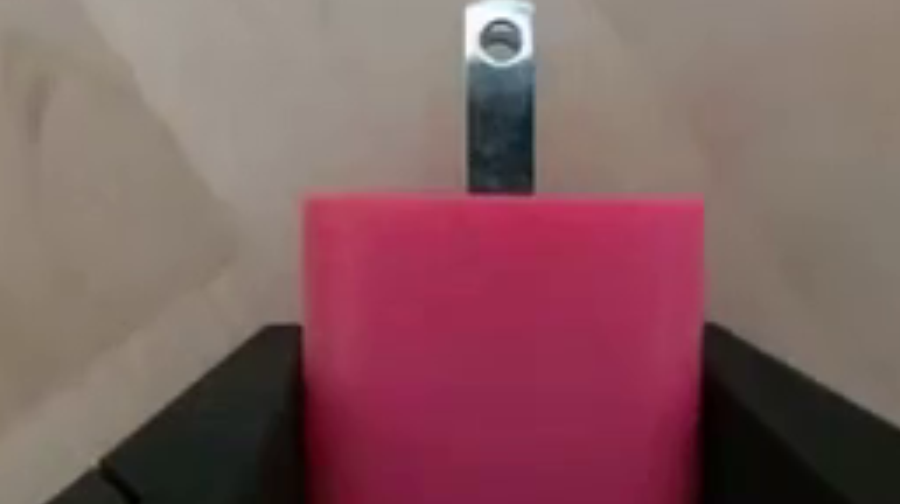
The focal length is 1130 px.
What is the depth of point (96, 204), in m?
0.132
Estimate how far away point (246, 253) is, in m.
0.129
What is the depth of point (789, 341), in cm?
12.0
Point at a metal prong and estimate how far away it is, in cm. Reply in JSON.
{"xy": [495, 85], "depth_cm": 10.0}
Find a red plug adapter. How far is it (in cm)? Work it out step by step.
Location: (502, 306)
Edges: (306, 339), (698, 339)
Apparent size = 698 - 306 = 392 px
Real size ~ 3.1 cm
Depth = focal length * real size / apparent size = 1130 * 3.1 / 392 = 8.9 cm
